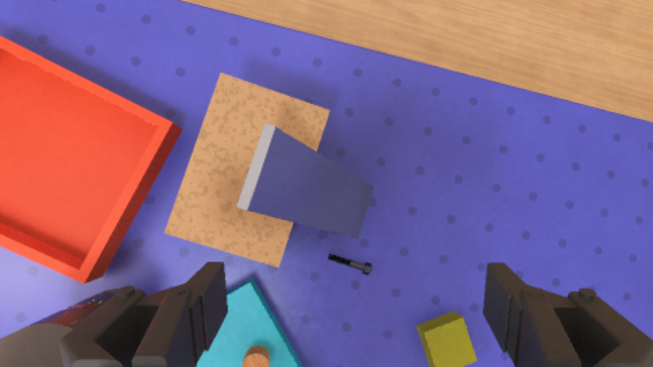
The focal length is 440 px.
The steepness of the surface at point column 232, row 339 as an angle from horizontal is 0°.
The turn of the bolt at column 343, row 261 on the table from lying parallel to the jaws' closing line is 18°.
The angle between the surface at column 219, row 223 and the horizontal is 0°.
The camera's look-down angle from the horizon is 84°.
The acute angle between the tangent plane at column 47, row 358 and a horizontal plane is 65°.
